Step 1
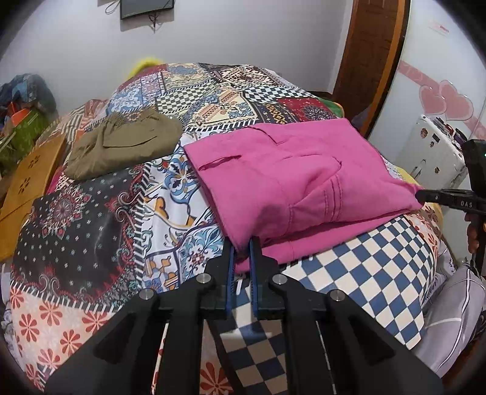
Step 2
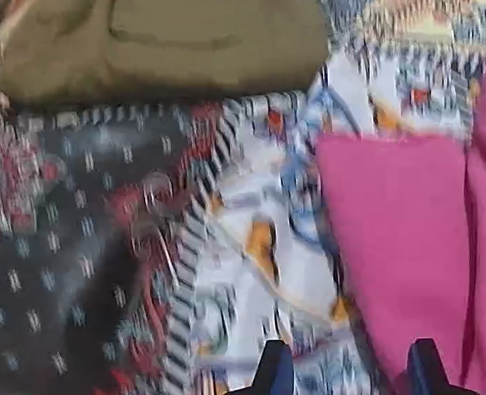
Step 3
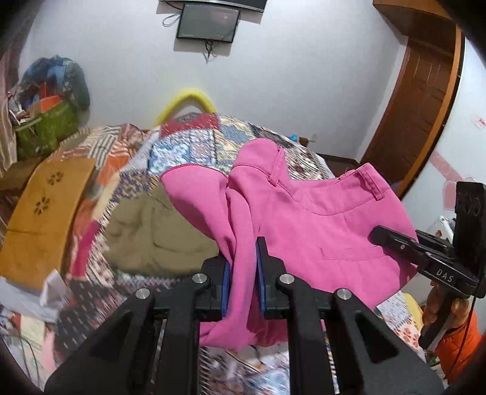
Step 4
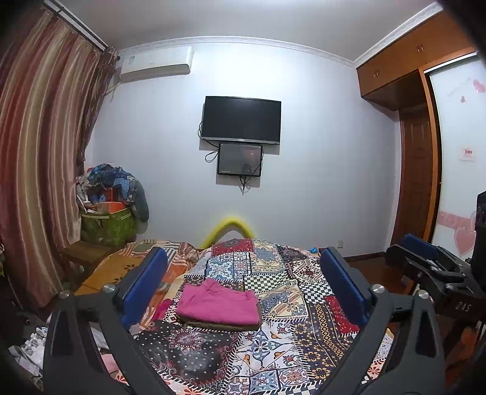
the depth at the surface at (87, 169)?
1507 mm
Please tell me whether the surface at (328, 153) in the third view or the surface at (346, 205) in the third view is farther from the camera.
the surface at (328, 153) in the third view
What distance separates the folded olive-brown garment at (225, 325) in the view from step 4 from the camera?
459 mm
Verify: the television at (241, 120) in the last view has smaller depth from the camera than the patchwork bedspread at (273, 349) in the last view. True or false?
false
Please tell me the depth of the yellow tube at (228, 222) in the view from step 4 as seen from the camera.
1759 mm
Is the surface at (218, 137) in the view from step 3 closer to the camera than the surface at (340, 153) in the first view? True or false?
false
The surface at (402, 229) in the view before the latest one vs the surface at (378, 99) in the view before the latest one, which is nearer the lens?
the surface at (402, 229) in the view before the latest one
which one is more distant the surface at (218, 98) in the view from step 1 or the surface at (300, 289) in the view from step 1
the surface at (218, 98) in the view from step 1
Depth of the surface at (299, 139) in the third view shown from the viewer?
1013 mm
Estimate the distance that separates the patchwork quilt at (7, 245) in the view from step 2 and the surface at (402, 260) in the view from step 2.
186 mm
